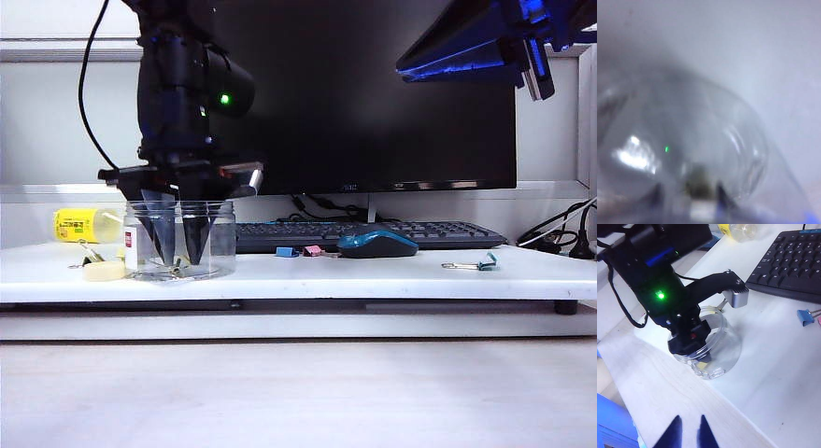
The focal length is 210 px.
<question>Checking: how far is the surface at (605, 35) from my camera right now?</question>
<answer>about 3.0 inches</answer>
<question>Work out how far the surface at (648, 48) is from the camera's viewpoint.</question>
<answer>about 3.2 inches</answer>
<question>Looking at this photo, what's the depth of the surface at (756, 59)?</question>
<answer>about 3.4 inches</answer>
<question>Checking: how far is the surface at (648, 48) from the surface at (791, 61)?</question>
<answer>about 2.3 inches</answer>
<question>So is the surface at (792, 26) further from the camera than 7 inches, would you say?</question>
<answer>no</answer>
